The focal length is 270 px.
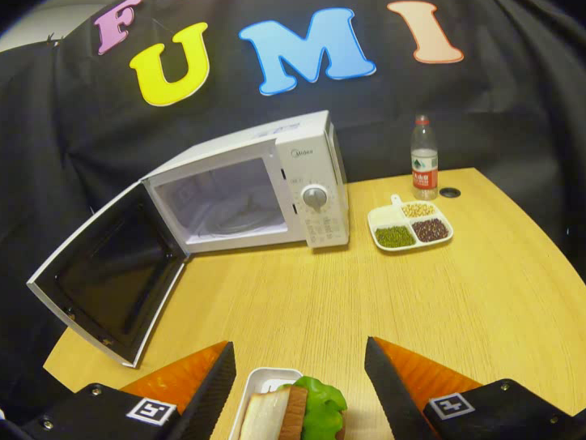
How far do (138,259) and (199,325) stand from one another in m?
0.181

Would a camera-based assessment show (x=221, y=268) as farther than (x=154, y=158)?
No

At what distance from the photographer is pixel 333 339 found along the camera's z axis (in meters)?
0.305

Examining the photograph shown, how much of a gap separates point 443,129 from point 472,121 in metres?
0.109

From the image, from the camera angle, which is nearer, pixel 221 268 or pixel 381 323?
pixel 381 323

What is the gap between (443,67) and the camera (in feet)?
1.764

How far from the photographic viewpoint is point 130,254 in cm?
40.2

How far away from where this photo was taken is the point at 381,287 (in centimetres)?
36.8

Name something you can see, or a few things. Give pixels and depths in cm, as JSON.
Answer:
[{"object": "table", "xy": [422, 304], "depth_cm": 31.4}, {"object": "small white tray", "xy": [269, 379], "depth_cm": 25.6}, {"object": "bottle", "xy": [425, 158], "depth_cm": 50.5}]

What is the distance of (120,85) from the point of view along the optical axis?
0.661 m

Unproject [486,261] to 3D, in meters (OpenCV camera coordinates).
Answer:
(0.325, 0.073, 0.341)

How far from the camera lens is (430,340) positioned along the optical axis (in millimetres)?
258

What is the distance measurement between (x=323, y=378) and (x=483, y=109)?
0.867 m

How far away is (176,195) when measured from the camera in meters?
0.546

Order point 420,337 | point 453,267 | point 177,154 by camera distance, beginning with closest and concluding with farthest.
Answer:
1. point 420,337
2. point 453,267
3. point 177,154

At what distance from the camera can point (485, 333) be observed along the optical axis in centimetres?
23.3

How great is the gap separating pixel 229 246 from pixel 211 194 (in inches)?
5.95

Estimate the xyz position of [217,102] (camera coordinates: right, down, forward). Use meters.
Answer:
(-0.231, -0.412, 0.699)
